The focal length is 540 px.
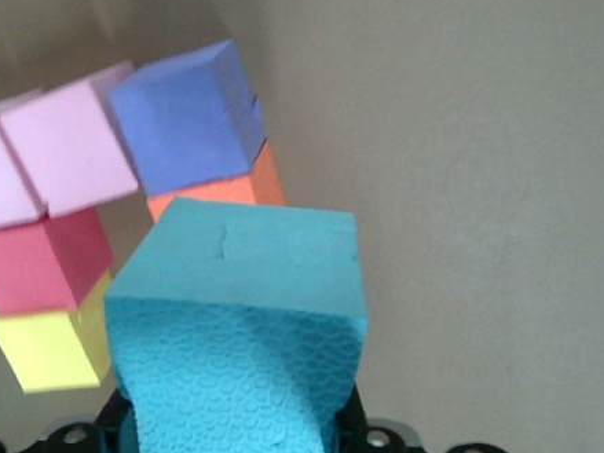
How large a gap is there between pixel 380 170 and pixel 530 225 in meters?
0.102

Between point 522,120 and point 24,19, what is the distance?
302 mm

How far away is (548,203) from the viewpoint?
0.335 m

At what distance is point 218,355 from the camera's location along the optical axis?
12.3 centimetres

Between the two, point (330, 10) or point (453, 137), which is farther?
point (453, 137)

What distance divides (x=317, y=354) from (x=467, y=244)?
25.3cm

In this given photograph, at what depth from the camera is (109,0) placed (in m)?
0.299

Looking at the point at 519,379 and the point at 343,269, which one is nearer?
the point at 343,269

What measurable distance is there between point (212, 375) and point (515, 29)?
25.7 centimetres

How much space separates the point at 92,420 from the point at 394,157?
0.813 feet

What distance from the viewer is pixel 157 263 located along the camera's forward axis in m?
0.131

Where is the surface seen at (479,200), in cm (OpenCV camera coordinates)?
(11.0, -1.7, 33.8)

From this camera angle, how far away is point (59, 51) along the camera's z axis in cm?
31.5

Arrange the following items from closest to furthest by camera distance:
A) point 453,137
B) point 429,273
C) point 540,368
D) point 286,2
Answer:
point 286,2 < point 453,137 < point 429,273 < point 540,368

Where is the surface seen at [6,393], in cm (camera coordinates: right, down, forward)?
(-25.9, 14.6, 45.7)

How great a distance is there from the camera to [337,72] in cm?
30.8

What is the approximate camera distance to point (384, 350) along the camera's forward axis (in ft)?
1.306

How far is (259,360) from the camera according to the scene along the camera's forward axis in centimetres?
12.3

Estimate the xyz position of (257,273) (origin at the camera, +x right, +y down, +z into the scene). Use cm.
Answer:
(-1.1, 1.1, 13.1)

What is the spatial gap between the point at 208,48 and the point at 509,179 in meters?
0.196

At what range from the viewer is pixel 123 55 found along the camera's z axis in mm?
313

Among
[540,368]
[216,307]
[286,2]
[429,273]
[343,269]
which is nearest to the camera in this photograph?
[216,307]

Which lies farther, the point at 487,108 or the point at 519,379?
the point at 519,379
